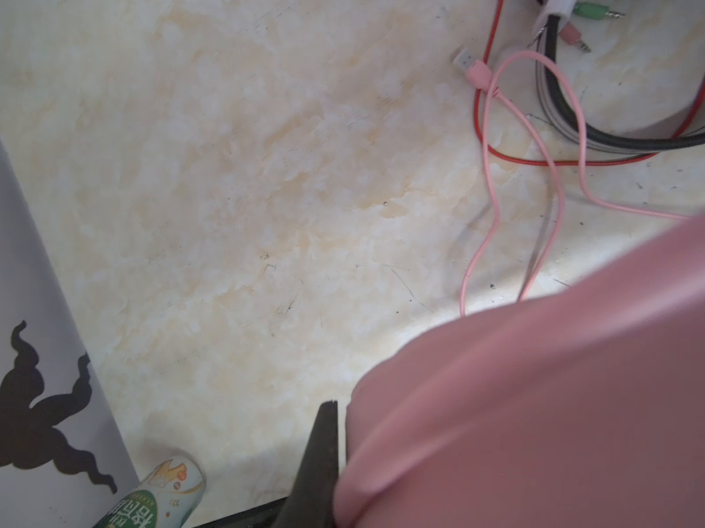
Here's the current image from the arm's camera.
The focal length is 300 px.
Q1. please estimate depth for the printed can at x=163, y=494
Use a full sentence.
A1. The distance between the camera and the printed can at x=163, y=494 comes out to 0.317 m.

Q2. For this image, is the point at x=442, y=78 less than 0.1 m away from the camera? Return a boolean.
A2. false

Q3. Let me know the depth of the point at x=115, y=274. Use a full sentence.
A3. The camera sees the point at x=115, y=274 at a depth of 0.366 m.

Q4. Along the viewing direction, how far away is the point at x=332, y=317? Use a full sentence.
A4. Along the camera's viewing axis, the point at x=332, y=317 is 0.317 m out.

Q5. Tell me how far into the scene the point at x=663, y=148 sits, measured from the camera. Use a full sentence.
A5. The point at x=663, y=148 lies at roughly 0.219 m from the camera.

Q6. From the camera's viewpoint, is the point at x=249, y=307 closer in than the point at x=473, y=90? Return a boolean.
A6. false

